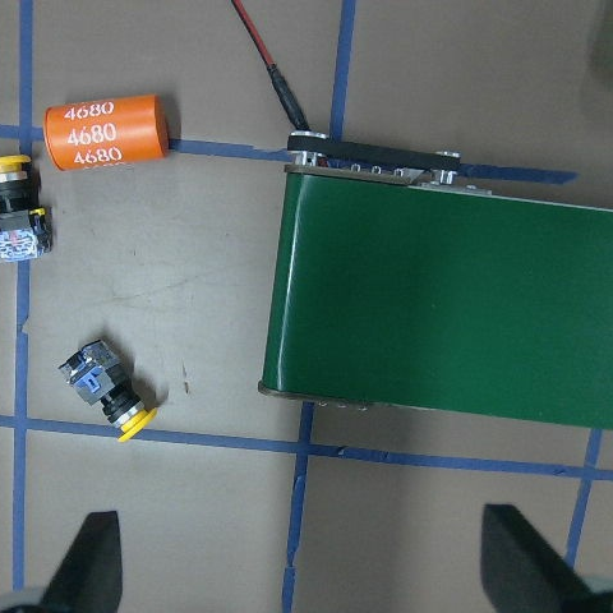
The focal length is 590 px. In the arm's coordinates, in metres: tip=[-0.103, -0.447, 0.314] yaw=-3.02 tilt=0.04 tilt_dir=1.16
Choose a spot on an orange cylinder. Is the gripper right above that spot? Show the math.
Orange cylinder: at (111, 130)
Going straight down, the gripper lands at: (278, 338)
Offset right in the picture ≈ -0.114 m
Offset up in the picture ≈ 0.145 m
Picture right, in the arm's axes = (cos(yaw), sin(yaw)) = (cos(-3.02), sin(-3.02)) = (-0.993, -0.121)
Picture up, in the arm's axes = (-sin(yaw), cos(yaw)) = (0.121, -0.993)
Move = offset right × picture right + offset up × picture up = -0.114 × (-0.993, -0.121) + 0.145 × (0.121, -0.993) = (0.131, -0.130) m
Goal = tip + move = (-0.103, -0.447) + (0.131, -0.130) = (0.028, -0.577) m
Length of the move = √(0.131² + (-0.130)²) = 0.185 m
Lined up (within 0.02 m)? 0.185 ≥ 0.02, so no
